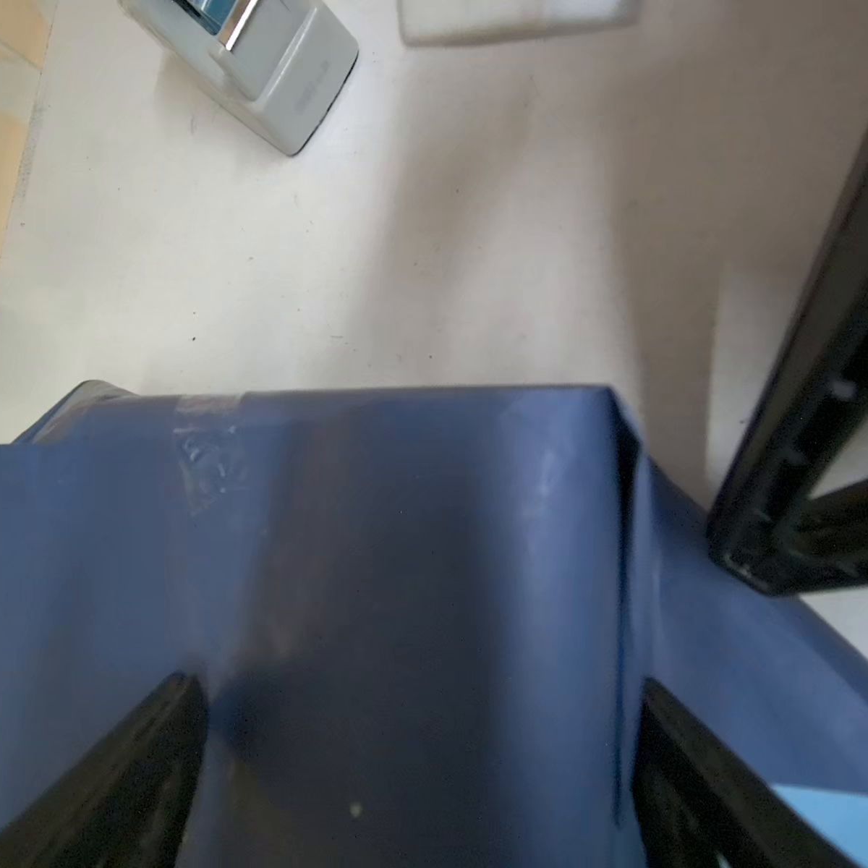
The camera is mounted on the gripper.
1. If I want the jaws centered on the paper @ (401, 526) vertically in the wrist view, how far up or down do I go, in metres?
0.041 metres up.
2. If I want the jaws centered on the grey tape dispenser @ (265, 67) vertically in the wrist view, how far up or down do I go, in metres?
0.123 metres up.
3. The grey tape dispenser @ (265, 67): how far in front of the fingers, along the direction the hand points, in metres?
Around 0.168 metres.
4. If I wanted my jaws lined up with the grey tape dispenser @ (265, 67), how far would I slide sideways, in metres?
0.056 metres left.
